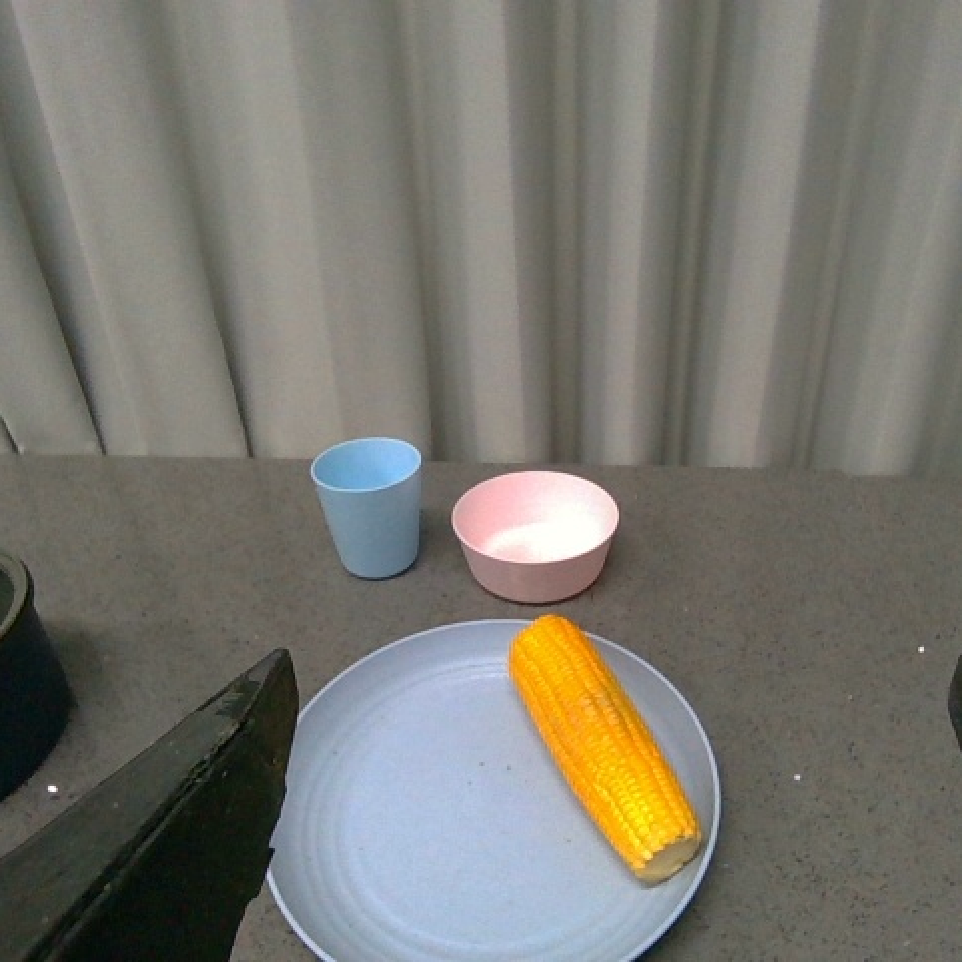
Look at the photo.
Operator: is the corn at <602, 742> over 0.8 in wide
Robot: yes
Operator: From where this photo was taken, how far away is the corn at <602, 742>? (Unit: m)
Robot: Relative to the camera, the corn at <602, 742> sits at a depth of 0.389 m.
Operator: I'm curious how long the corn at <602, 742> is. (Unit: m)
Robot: The estimate for the length of the corn at <602, 742> is 0.151 m.
